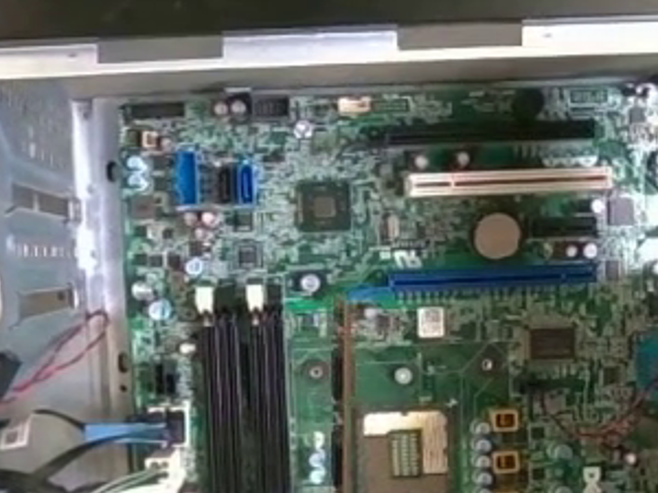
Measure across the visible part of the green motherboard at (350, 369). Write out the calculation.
Physical size ≈ 22.5 cm
Endpoints: (133, 375), (642, 362)
Size in the image = sqrt((642 - 133)^2 + (375 - 362)^2) = 509 px
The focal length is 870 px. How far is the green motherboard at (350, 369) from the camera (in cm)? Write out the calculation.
Distance from the camera = focal length * physical size / size in the image = 870 * 22.5 / 509 = 38.5 cm
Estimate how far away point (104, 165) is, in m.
0.378
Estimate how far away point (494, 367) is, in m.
0.381
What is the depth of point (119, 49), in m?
0.218
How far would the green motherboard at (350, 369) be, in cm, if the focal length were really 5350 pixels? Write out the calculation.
Distance from the camera = focal length * physical size / size in the image = 5350 * 22.5 / 509 = 236.5 cm
